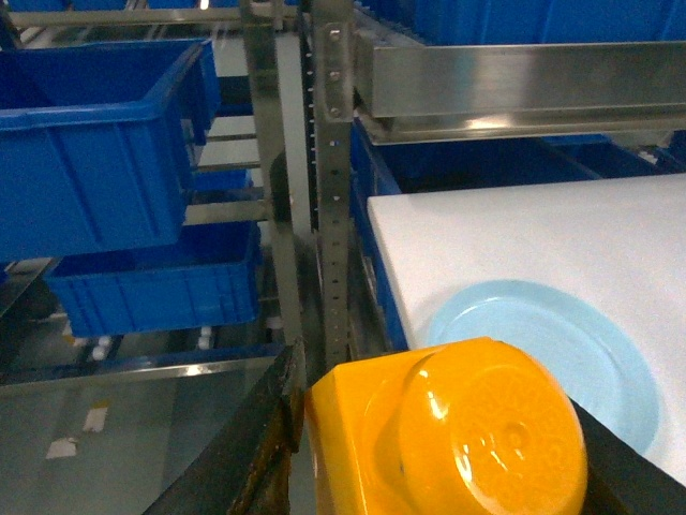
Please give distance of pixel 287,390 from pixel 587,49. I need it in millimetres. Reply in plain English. In the real scene, pixel 287,390 and pixel 587,49 are separated by 522 mm, point to point.
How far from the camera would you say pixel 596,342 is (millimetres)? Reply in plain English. Relative to the camera, pixel 596,342 sits at a depth of 393 mm.
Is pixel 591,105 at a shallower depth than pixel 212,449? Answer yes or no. no
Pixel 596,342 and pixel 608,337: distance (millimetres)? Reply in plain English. Taking depth into account, pixel 596,342 and pixel 608,337 are 11 mm apart.
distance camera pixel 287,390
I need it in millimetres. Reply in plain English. The camera is separated from pixel 287,390 by 77 mm.
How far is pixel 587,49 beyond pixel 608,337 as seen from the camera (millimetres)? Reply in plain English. The depth of pixel 587,49 minus the depth of pixel 608,337 comes out to 63 mm.
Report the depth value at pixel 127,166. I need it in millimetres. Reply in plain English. The distance from the camera to pixel 127,166 is 476 mm.
